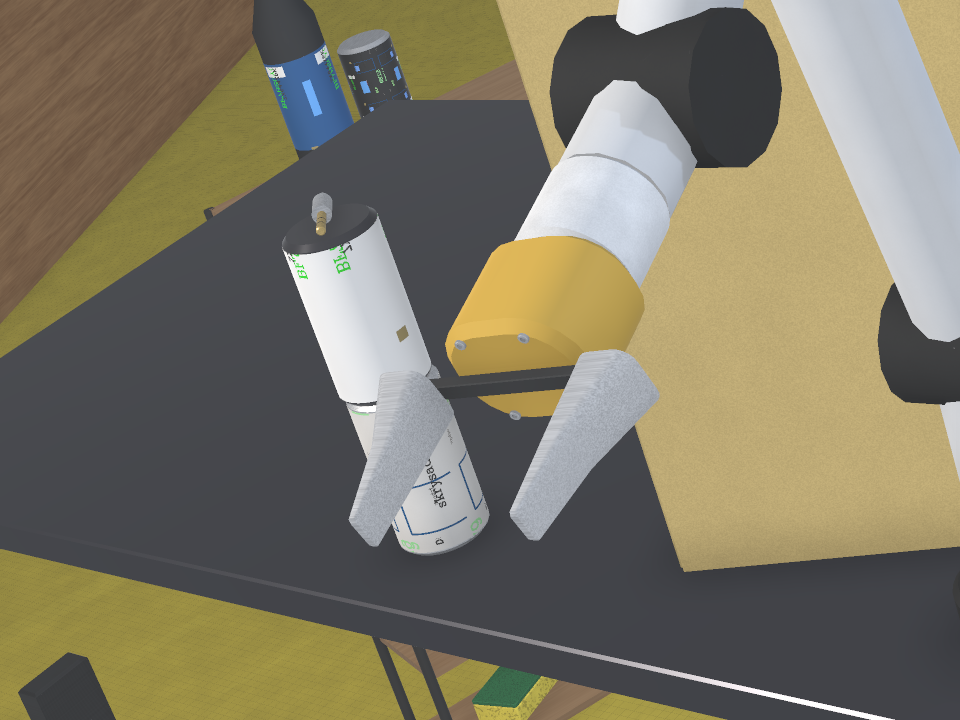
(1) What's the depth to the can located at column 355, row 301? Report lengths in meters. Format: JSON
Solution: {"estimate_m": 1.52}
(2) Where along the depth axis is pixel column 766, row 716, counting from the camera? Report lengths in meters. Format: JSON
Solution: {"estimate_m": 1.36}
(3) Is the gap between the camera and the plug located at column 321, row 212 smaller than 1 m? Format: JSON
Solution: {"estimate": false}
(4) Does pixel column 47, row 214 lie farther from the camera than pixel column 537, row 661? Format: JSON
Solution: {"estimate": true}
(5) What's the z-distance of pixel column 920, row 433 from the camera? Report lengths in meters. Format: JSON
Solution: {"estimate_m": 1.39}
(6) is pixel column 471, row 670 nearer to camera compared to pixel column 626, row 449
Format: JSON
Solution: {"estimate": false}
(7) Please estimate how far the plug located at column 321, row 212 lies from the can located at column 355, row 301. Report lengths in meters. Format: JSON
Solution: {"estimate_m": 0.06}
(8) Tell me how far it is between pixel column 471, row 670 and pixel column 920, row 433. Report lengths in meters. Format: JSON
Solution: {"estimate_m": 1.89}
